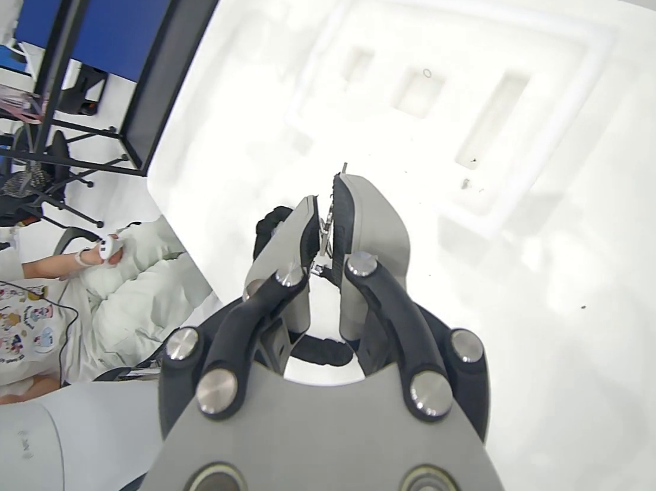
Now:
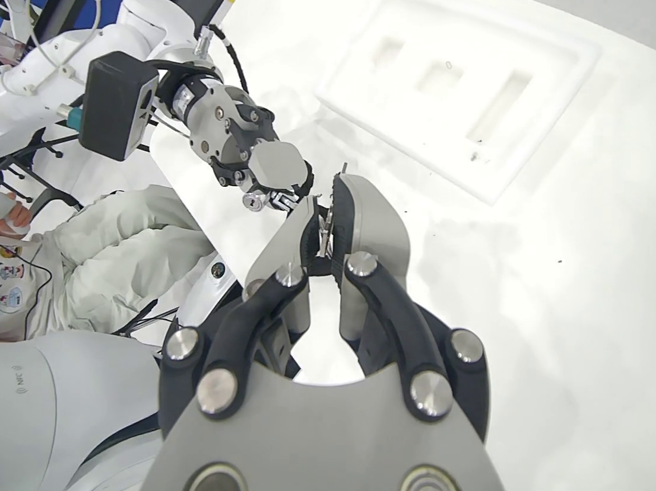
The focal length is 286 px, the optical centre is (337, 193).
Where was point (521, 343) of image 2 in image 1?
[539, 402]
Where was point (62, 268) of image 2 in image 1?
[88, 304]
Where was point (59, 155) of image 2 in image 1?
[90, 185]
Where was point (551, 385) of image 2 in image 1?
[575, 451]
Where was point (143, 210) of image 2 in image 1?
[156, 242]
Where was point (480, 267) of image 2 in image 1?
[486, 312]
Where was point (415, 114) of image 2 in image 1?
[394, 136]
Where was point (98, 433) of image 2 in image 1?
[110, 485]
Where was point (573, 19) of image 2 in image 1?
out of view
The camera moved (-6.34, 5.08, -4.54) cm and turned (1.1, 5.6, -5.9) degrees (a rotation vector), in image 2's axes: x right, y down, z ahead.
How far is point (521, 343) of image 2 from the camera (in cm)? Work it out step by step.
Same point in image 1: (539, 402)
Lens distortion: too large to triangulate
Depth by eye ≈ 30.6 cm
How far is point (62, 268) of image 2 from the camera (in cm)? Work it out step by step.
Same point in image 1: (88, 304)
Lens distortion: too large to triangulate
Depth by eye ≈ 78.9 cm
